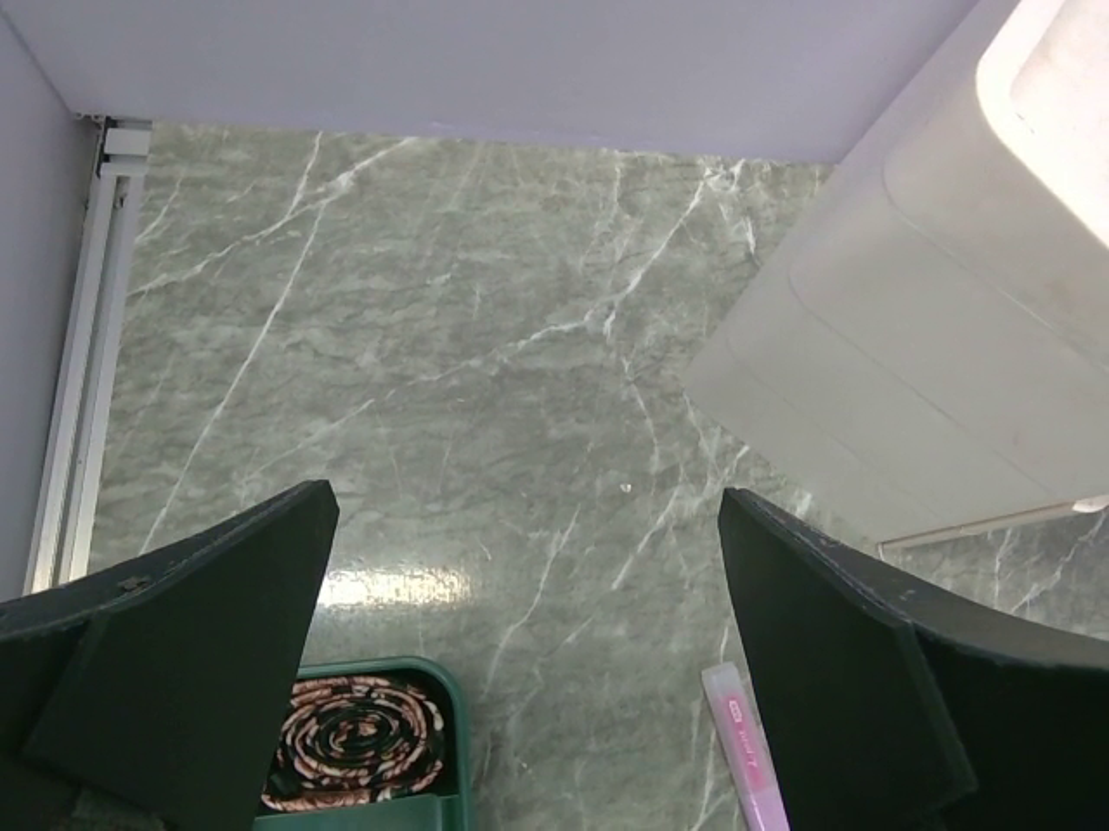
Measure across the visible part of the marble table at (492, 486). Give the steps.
Actual size ≈ 46.3 cm
Opposite edges: (106, 463), (821, 507)
Size in the image = √((821 − 106)² + (507 − 463)²) = 716 px
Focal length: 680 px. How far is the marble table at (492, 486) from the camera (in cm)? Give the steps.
Distance from the camera = focal length × actual size ÷ size in the image = 680 × 46.3 ÷ 716 = 44.0 cm
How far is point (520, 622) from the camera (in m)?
0.417
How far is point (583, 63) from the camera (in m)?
0.467
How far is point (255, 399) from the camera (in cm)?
43.1
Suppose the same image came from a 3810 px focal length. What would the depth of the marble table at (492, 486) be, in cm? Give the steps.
Distance from the camera = focal length × actual size ÷ size in the image = 3810 × 46.3 ÷ 716 = 246.4 cm
